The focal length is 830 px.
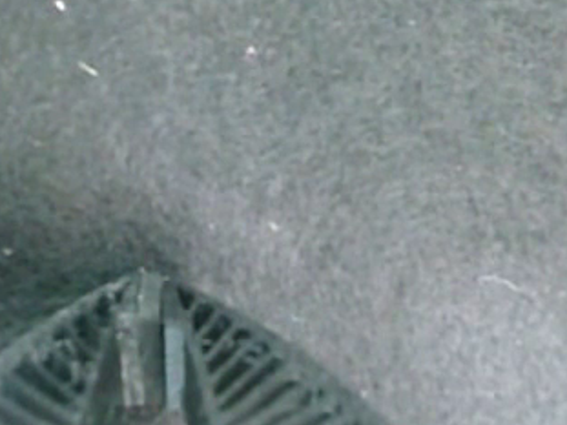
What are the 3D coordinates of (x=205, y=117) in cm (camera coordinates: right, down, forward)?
(-1.2, -1.5, 13.0)

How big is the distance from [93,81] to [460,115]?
6.1 cm

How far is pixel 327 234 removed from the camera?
139mm

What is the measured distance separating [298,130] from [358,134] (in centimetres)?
1.0

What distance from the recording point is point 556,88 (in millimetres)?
144

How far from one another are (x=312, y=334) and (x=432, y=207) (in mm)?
29

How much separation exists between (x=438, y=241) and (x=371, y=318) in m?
0.017

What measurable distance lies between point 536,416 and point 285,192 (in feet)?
0.198

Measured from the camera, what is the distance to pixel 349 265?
0.140 meters

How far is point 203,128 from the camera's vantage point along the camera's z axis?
0.130m

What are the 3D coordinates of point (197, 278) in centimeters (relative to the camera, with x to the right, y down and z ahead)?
(-1.4, 1.1, 13.4)

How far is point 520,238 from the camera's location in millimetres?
147

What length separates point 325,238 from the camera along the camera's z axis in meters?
0.139

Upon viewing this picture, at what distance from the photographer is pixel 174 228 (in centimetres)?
13.1

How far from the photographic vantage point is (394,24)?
0.135 metres

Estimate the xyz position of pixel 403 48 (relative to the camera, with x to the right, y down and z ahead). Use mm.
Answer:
(20, -27, 136)

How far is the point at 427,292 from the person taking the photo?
144 millimetres

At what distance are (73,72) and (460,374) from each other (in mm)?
83
